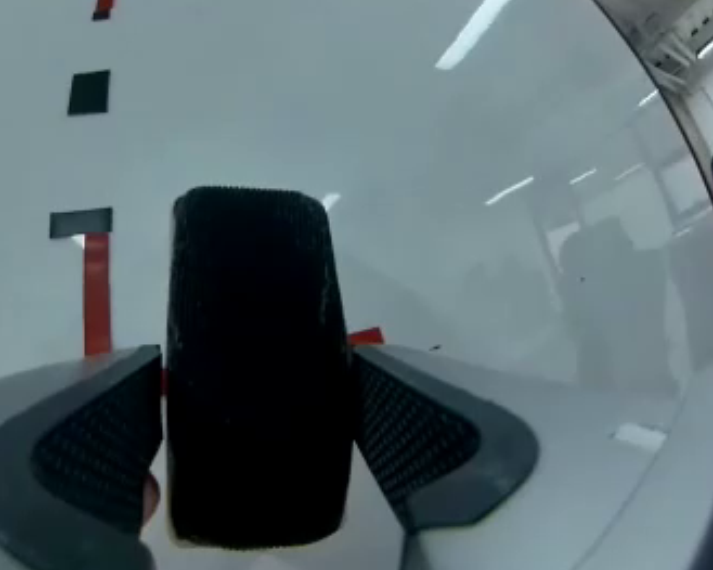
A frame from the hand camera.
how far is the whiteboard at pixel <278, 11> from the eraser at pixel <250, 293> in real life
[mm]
184 millimetres
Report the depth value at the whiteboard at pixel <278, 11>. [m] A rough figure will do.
0.16 metres
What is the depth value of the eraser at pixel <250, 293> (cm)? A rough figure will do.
10 centimetres
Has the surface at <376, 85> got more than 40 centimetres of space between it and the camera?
nope
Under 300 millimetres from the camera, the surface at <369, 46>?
yep
